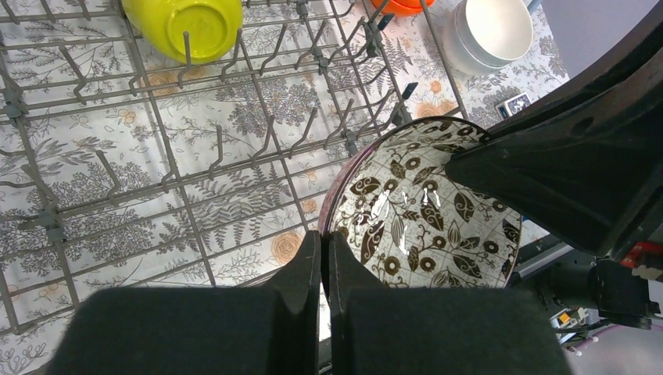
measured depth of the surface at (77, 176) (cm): 33.1
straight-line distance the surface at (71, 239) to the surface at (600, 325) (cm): 74.5
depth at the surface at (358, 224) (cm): 19.3
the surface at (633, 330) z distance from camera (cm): 58.0
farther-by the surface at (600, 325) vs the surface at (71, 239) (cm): 22.6
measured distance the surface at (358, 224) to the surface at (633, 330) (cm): 67.7
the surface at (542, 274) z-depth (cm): 51.9
